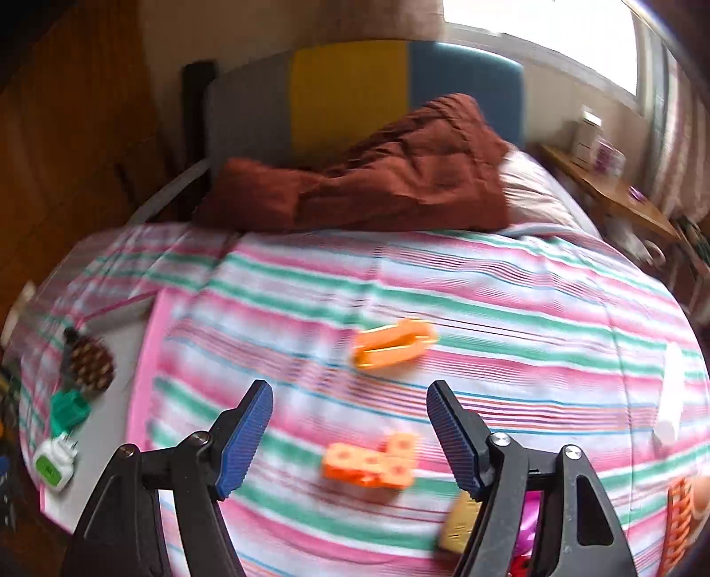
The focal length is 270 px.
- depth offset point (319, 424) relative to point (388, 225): -0.145 metres.
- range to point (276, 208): 0.334 metres.
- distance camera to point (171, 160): 1.054 metres.
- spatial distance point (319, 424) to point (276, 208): 0.270 metres.
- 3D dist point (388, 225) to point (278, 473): 0.303 metres.
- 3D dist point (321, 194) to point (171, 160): 1.318 metres.
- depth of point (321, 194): 0.328 metres.
